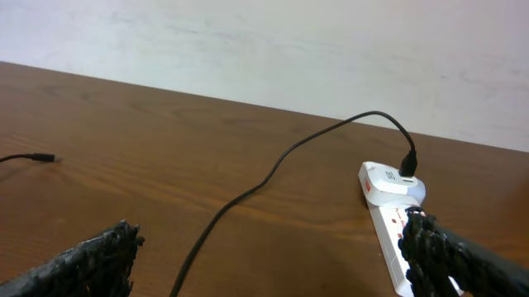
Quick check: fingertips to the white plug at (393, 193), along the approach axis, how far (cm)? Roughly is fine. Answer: The white plug at (393, 193): 19 centimetres.
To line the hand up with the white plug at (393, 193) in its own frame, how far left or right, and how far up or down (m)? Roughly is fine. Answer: The sideways and vertical offset from the gripper's axis to the white plug at (393, 193) is 0.15 metres right and 0.11 metres down.
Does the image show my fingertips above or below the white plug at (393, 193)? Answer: In the image, the fingertips are below the white plug at (393, 193).
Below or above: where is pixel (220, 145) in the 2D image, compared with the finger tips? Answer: Pixel (220, 145) appears above the finger tips in the 2D image.
